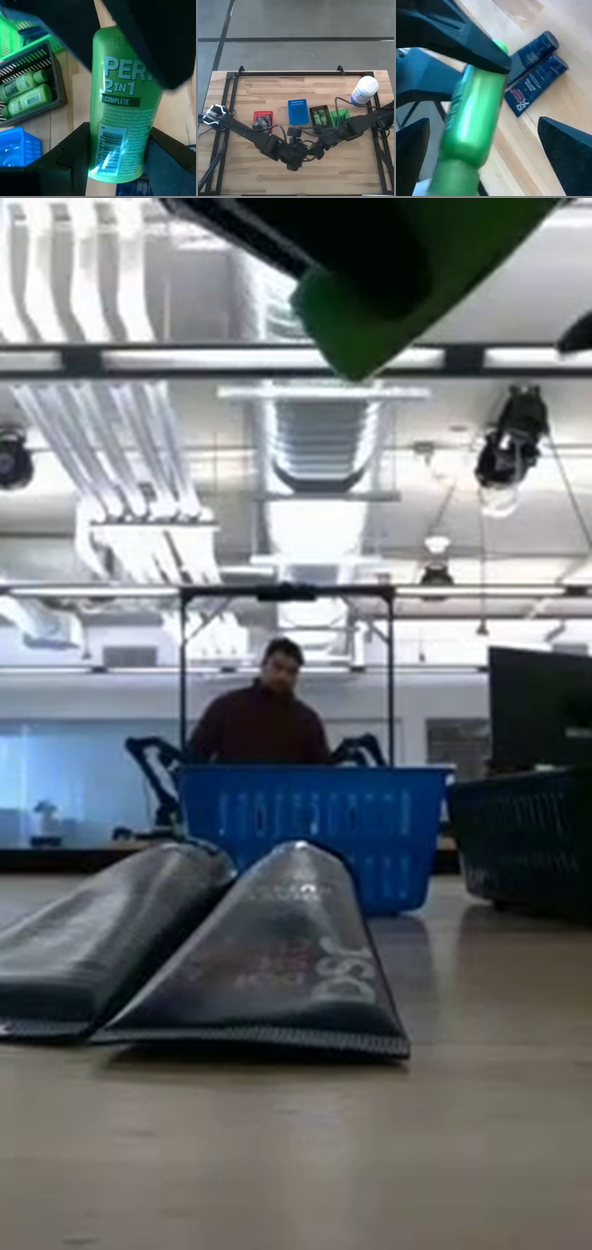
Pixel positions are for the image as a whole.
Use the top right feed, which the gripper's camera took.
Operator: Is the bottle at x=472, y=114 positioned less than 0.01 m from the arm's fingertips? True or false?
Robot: false
